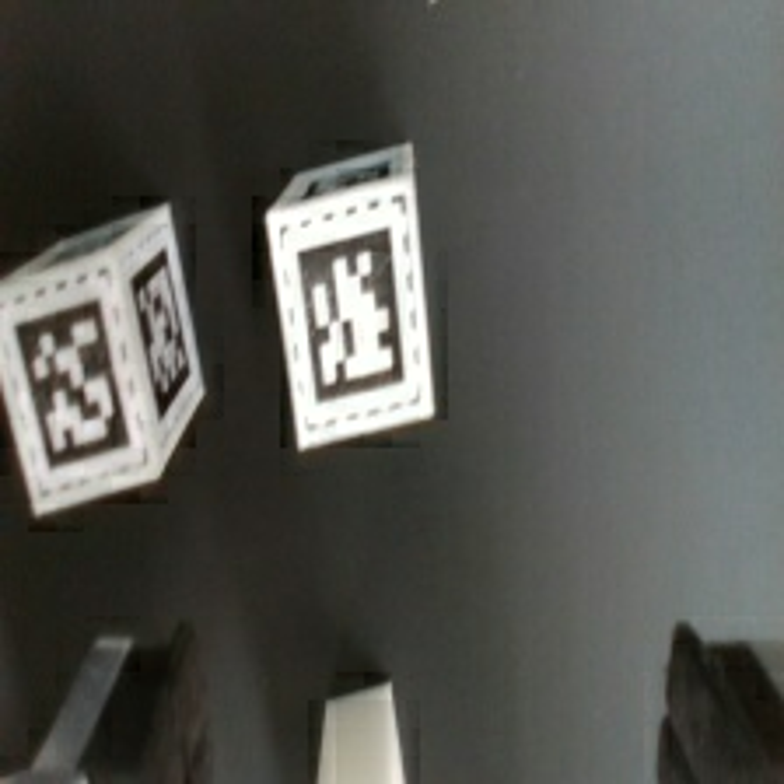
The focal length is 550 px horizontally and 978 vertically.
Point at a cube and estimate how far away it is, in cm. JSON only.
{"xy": [344, 239], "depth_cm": 11.7}
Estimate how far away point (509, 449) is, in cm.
15.7
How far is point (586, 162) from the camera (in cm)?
14.3
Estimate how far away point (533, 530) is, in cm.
16.2
